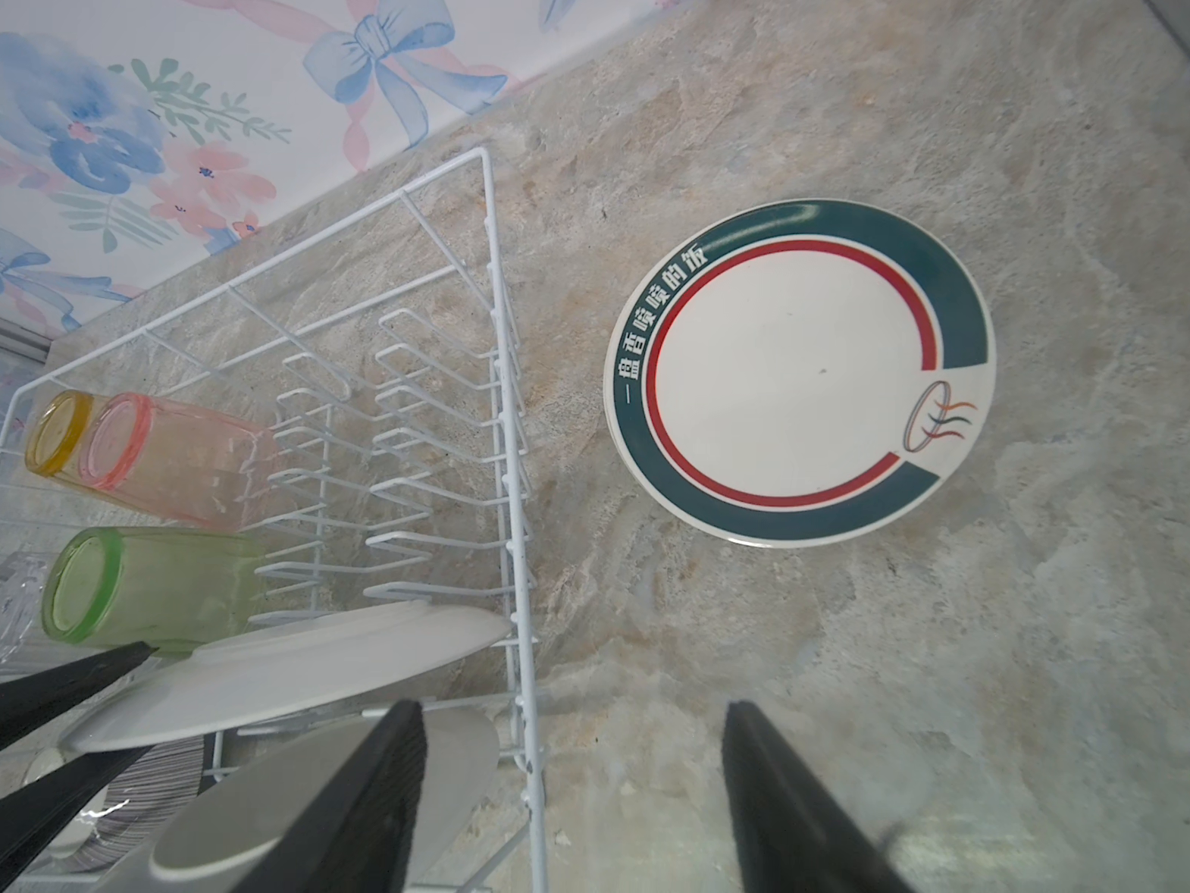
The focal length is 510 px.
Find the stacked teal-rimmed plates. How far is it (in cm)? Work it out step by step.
Location: (790, 378)
Edges: (754, 208), (845, 539)
Span in the image = √((845 - 754)² + (539 - 208)²) = 343 px
Real span ≈ 18.1 cm
Depth = focal length × real span / span in the image = 510 × 18.1 / 343 = 26.9 cm
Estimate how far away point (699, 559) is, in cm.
27.5
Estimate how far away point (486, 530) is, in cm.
33.3
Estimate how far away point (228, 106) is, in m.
0.480
